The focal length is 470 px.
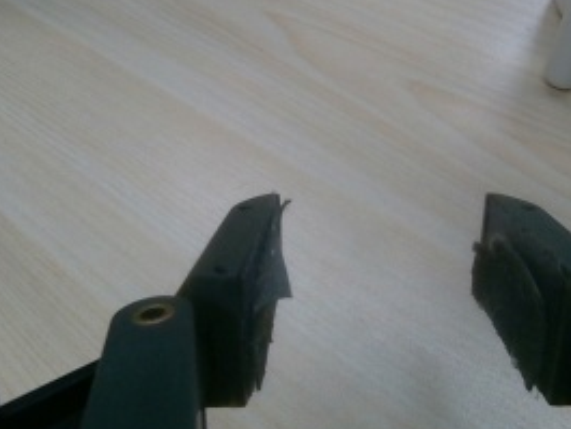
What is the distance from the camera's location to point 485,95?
194mm

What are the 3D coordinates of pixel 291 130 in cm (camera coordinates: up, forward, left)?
(3.5, 19.7, -0.3)

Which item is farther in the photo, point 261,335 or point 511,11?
point 511,11

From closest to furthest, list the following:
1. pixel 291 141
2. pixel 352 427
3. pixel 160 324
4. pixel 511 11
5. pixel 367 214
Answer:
pixel 160 324 < pixel 352 427 < pixel 367 214 < pixel 291 141 < pixel 511 11

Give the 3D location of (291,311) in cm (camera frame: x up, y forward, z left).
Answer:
(-3.2, 15.6, -0.3)

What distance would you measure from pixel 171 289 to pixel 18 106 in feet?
0.404

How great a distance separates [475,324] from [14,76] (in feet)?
0.757

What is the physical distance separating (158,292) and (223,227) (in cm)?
8.7

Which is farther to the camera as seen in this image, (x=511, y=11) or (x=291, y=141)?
(x=511, y=11)

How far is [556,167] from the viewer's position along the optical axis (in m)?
0.171

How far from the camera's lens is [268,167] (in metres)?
0.188

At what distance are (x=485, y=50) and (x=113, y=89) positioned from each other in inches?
6.83

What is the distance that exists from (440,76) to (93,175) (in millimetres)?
153

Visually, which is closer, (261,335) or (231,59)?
(261,335)

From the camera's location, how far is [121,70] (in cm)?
22.8

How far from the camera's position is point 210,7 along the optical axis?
246mm

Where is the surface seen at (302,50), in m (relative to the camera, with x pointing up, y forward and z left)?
(0.078, 0.221, -0.009)

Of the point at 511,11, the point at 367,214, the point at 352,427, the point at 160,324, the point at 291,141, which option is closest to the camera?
the point at 160,324

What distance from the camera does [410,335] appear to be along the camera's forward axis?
0.483 ft

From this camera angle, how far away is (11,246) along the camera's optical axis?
0.184 metres

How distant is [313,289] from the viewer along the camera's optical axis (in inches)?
6.28

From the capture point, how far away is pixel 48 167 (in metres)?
0.202

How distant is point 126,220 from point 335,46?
0.123m
